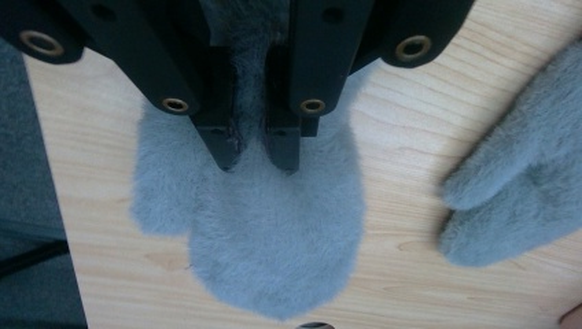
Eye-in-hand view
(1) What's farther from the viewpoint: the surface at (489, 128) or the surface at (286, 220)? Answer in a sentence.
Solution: Comparing the surface at (489, 128) with the surface at (286, 220), the object at greater depth is the surface at (489, 128).
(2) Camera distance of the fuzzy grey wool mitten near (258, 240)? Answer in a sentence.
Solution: In this image, the depth of the fuzzy grey wool mitten near (258, 240) is roughly 4.5 in.
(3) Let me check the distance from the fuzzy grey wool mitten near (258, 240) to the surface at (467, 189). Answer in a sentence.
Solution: The 3D distance between the fuzzy grey wool mitten near (258, 240) and the surface at (467, 189) comes to 6.1 in.
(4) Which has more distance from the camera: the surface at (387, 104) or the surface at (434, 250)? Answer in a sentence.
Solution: Of the surface at (434, 250) and the surface at (387, 104), the camera is farther from the surface at (434, 250).
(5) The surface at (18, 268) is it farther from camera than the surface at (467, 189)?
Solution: yes
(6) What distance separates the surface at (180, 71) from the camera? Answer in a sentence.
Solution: The surface at (180, 71) has a depth from the camera of 2.4 in.
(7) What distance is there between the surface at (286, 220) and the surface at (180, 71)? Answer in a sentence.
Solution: The estimated distance from the surface at (180, 71) to the surface at (286, 220) is 2.7 in.
